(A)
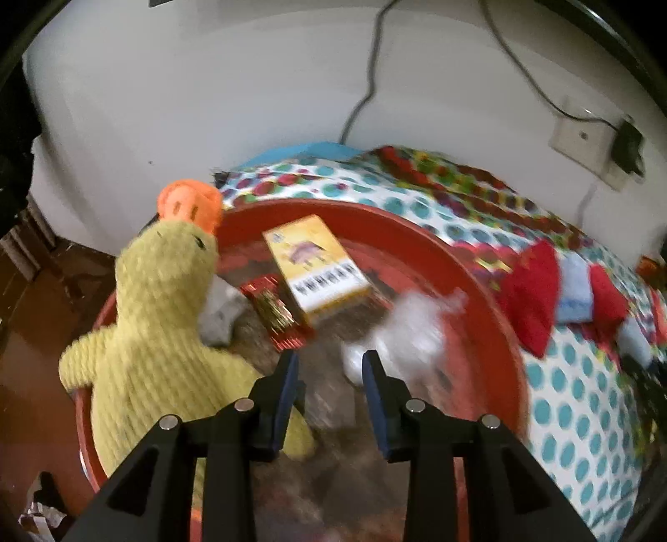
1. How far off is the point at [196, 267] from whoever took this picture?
About 11.9 cm
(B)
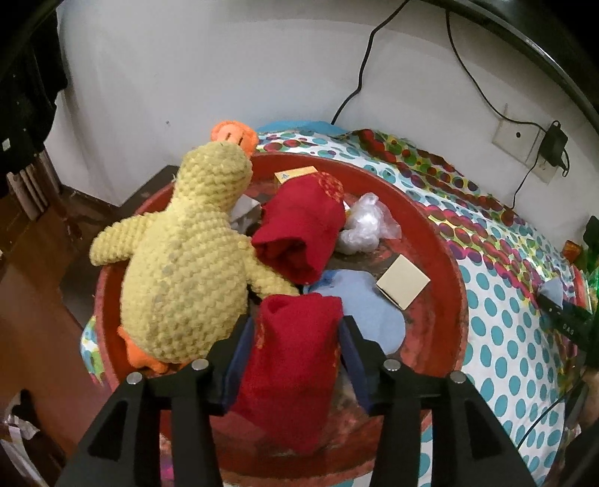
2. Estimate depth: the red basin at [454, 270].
About 17.3 cm
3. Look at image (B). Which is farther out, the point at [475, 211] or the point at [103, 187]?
The point at [103, 187]
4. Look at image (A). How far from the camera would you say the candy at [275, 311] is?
About 17.7 cm
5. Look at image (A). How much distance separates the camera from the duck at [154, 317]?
About 10.6 cm
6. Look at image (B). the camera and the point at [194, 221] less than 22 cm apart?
Yes
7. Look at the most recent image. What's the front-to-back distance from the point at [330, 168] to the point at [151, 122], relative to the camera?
About 22.1 cm
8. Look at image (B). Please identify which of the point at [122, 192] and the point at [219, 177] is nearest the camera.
The point at [219, 177]
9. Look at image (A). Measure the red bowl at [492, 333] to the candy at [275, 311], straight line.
About 15.7 cm
